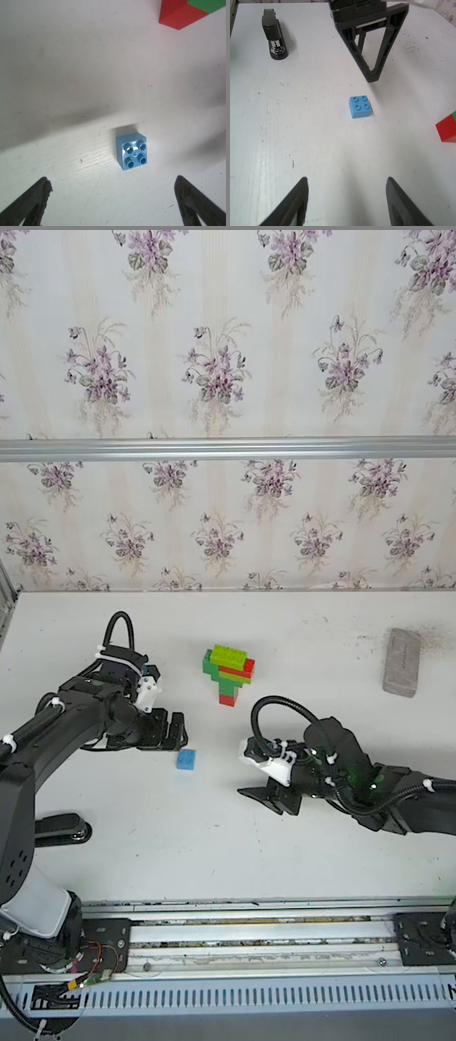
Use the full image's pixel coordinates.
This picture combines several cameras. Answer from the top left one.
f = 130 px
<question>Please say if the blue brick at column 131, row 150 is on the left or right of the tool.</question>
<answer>right</answer>
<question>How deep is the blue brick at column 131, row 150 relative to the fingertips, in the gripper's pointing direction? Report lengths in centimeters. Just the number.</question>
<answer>4.5</answer>
